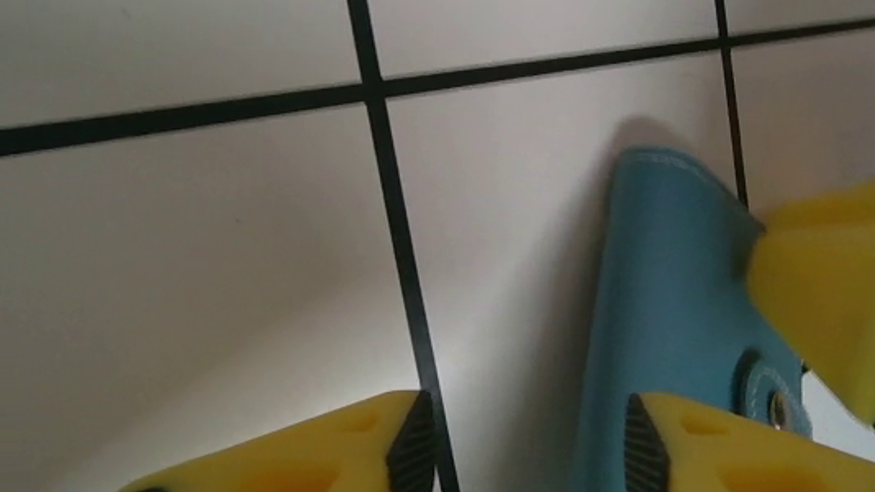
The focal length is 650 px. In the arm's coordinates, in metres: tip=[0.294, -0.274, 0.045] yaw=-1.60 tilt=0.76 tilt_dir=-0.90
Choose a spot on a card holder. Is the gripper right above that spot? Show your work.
Card holder: pixel (680, 314)
Where the gripper would land: (415, 364)
Gap right in the image ≈ 0.054 m
Gap up in the image ≈ 0.006 m
Image right, in the arm's axes = (cos(yaw), sin(yaw)) = (cos(-1.60), sin(-1.60)) = (-0.029, -1.000)
Image up, in the arm's axes = (-sin(yaw), cos(yaw)) = (1.000, -0.029)
Move = gap right × image right + gap up × image up = 0.054 × (-0.029, -1.000) + 0.006 × (1.000, -0.029) = (0.004, -0.054) m
Goal = tip + move = (0.294, -0.274) + (0.004, -0.054) = (0.298, -0.328) m
Length of the move = √(0.004² + (-0.054)²) = 0.054 m
Lined up (within 0.02 m)? 0.054 ≥ 0.02, so no
